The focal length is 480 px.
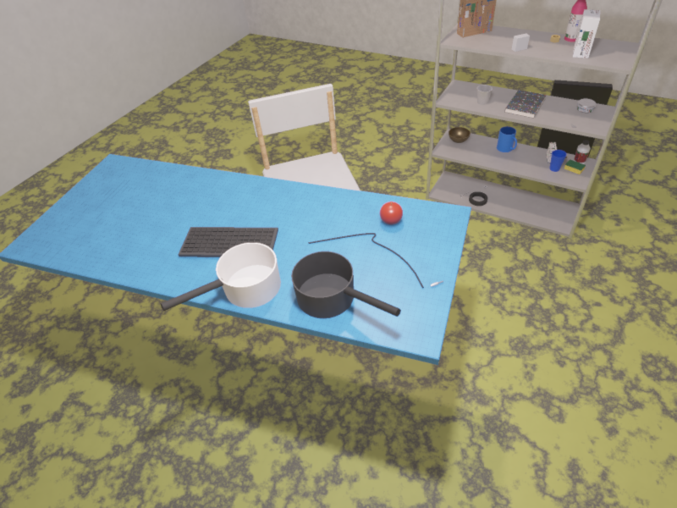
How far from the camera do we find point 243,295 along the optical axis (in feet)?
4.34

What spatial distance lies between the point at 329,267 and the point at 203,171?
754 millimetres

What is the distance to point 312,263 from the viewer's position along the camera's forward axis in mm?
1386

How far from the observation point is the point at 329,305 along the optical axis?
4.181 ft

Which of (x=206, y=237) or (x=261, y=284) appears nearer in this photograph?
(x=261, y=284)

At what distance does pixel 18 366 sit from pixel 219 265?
65.99 inches

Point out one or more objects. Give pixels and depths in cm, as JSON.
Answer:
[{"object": "pot", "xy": [328, 281], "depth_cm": 140.4}, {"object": "keyboard", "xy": [223, 240], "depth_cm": 154.8}]

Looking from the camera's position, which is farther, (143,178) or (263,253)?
(143,178)

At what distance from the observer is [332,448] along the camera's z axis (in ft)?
6.46

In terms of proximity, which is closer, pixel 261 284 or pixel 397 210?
pixel 261 284

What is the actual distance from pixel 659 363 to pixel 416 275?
1461 millimetres

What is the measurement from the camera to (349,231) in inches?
61.11

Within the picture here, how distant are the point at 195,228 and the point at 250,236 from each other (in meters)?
0.20

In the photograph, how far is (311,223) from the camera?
159.4 centimetres

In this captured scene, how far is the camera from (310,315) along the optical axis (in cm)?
132.1

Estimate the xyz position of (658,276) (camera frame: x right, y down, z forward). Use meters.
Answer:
(1.641, 0.115, 2.457)

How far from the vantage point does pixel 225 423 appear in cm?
207.8

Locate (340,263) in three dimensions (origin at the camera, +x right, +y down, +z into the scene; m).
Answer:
(0.006, 0.028, 1.374)
